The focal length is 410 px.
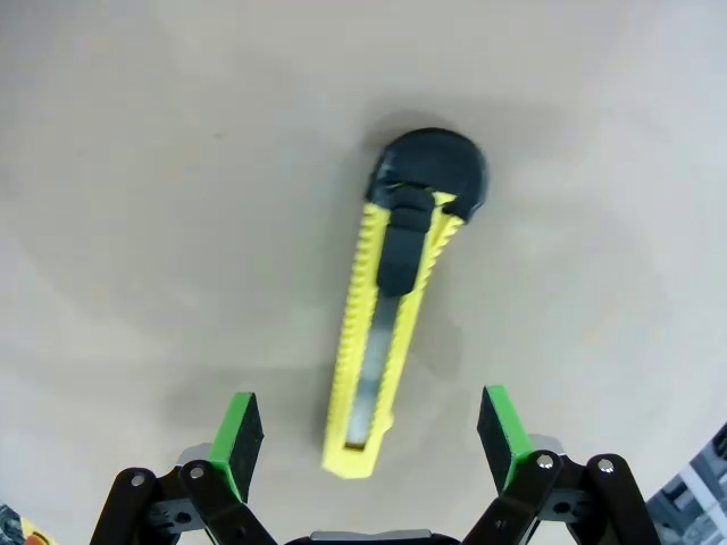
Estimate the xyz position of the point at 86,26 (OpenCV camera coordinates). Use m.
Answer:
(-0.111, -0.102, 0.114)

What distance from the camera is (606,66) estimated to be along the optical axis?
0.127 m

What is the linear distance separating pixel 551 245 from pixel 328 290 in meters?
0.090

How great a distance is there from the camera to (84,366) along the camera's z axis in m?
0.169

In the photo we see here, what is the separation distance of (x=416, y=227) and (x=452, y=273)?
3.5cm

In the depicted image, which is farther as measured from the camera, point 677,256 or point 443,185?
point 677,256

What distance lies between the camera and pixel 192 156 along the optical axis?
0.448 ft

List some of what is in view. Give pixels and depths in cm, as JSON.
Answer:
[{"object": "utility knife", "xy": [386, 329], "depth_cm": 14.7}]

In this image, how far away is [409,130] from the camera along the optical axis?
0.439ft

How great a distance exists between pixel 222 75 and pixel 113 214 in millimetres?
70

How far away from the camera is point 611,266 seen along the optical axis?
0.517 feet

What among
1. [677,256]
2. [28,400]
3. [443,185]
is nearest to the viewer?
[443,185]

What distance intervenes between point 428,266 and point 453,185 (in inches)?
1.13

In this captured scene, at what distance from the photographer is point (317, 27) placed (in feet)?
0.401

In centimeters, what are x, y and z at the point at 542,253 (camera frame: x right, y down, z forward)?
(7.1, -1.1, 15.5)

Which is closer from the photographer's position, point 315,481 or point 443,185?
point 443,185

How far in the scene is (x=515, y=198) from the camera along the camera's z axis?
14.6 centimetres

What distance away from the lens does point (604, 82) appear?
129 millimetres
